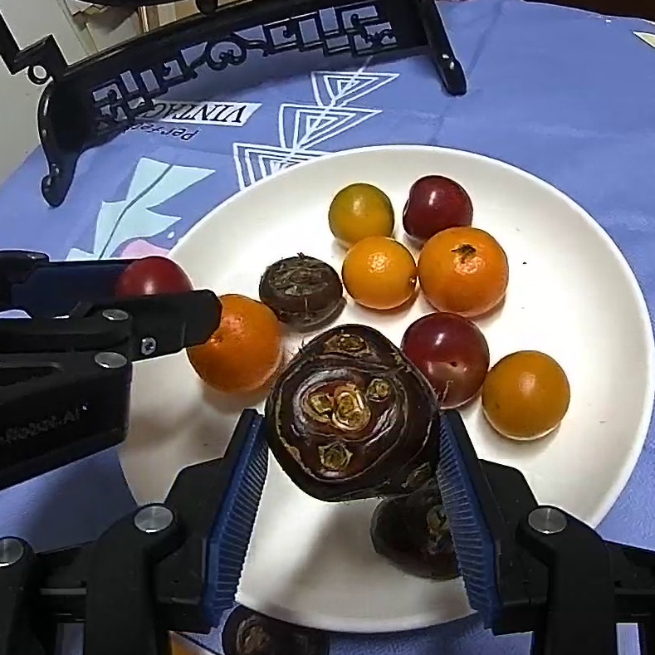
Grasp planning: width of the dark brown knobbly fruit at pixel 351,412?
Close to 3.8 centimetres.

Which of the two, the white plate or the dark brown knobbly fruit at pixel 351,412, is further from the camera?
The white plate is farther.

